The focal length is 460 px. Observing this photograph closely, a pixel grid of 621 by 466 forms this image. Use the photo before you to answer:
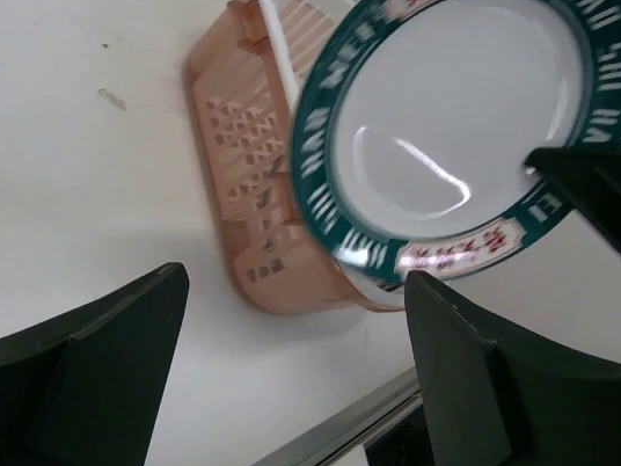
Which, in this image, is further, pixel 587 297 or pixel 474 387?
pixel 587 297

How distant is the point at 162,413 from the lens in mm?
390

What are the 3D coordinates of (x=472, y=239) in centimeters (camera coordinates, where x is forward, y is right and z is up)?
(29.4, 10.5, -0.4)

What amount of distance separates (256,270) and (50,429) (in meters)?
0.39

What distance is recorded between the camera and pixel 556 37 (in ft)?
0.80

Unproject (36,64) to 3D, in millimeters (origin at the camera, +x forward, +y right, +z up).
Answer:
(401, -245, 151)

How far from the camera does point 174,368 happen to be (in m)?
0.41

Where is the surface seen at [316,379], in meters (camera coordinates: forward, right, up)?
(0.552, 0.008, -0.177)

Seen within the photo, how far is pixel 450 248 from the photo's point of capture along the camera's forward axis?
29.1 cm

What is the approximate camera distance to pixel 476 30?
0.755 ft

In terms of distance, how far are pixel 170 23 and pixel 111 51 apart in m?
0.12

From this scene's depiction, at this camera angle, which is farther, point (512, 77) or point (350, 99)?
point (512, 77)

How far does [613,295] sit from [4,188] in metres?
0.83

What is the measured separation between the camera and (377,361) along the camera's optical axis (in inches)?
26.13

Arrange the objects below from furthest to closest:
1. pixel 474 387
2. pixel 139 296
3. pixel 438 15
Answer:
1. pixel 438 15
2. pixel 139 296
3. pixel 474 387

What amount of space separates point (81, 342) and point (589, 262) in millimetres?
834

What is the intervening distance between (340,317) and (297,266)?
9.10 inches

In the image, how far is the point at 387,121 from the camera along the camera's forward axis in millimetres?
245

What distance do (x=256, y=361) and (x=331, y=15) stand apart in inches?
17.65

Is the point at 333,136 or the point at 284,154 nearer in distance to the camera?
the point at 333,136

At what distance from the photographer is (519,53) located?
9.61 inches

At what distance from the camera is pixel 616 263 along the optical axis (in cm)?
72.4

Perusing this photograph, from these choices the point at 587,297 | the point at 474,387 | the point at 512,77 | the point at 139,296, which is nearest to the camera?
the point at 474,387
